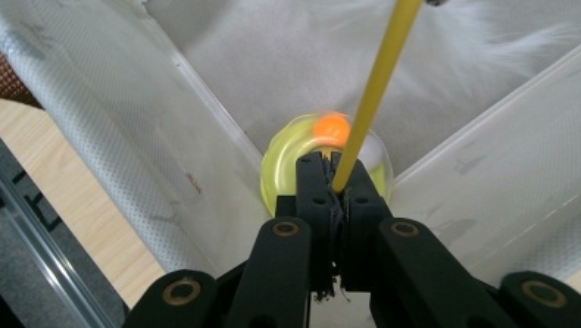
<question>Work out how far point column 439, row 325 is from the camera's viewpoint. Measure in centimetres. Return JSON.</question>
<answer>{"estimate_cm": 4.7}</answer>
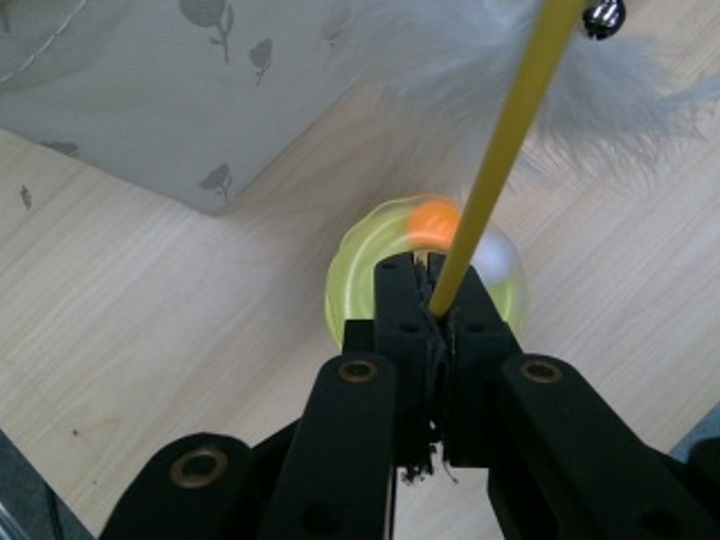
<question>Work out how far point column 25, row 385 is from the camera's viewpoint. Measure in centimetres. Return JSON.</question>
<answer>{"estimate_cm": 31.0}</answer>
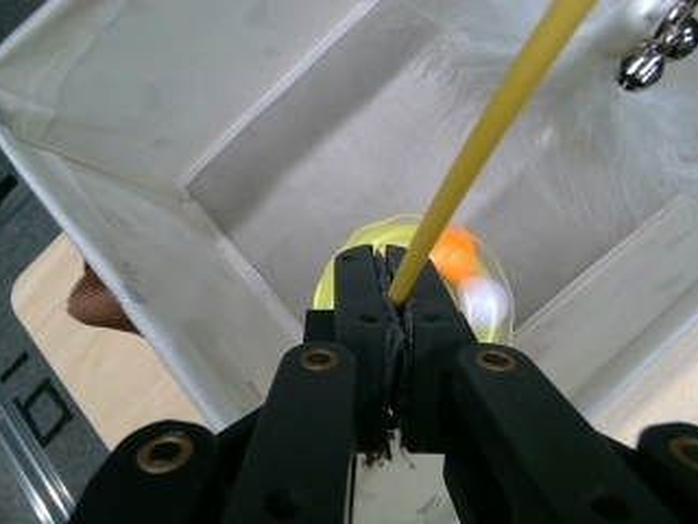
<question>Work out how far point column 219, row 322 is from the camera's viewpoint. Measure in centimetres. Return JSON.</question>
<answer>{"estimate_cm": 25.1}</answer>
